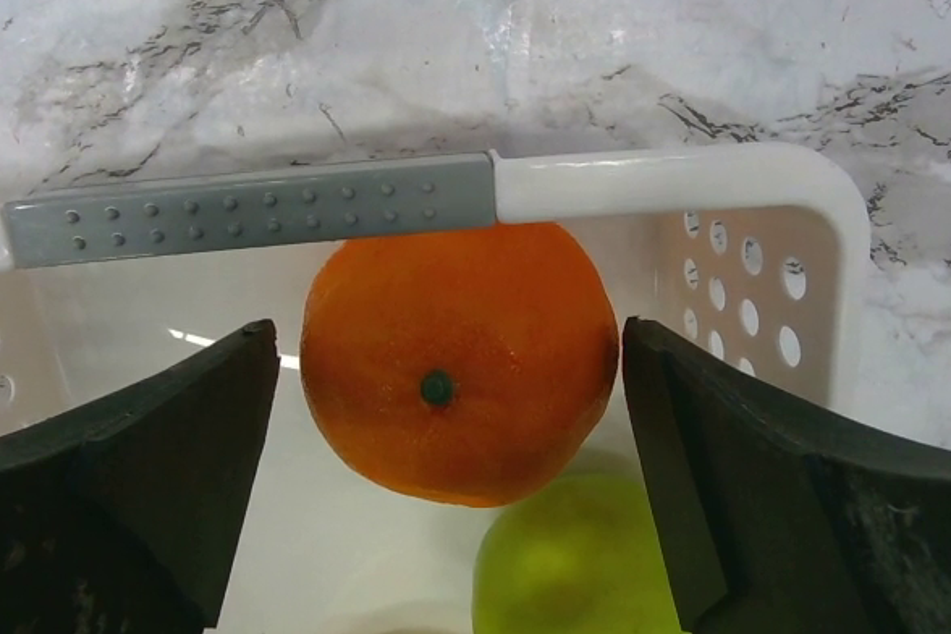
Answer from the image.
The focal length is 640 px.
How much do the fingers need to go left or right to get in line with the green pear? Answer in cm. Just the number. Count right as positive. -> 3.1
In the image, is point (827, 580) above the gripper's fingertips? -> no
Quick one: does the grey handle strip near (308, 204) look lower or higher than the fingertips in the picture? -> higher
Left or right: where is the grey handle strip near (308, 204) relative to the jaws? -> left
